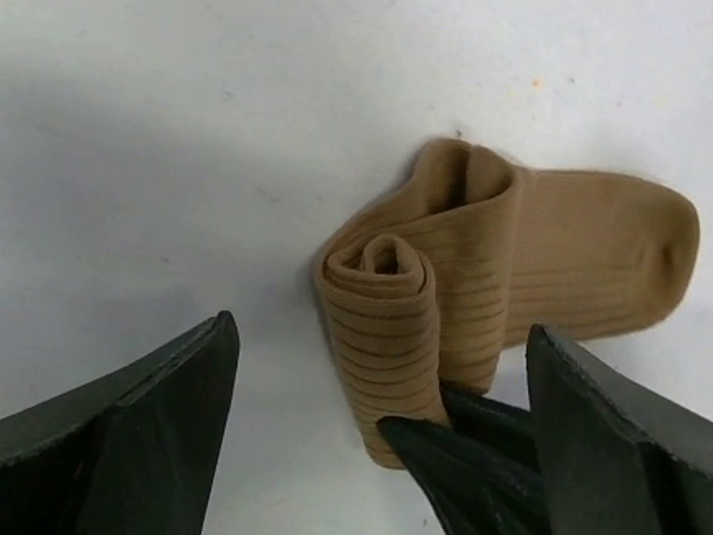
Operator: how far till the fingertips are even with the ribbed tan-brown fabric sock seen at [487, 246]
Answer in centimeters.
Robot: approx. 6.1 cm
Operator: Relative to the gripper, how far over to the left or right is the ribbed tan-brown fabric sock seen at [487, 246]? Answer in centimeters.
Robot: right by 3.2 cm
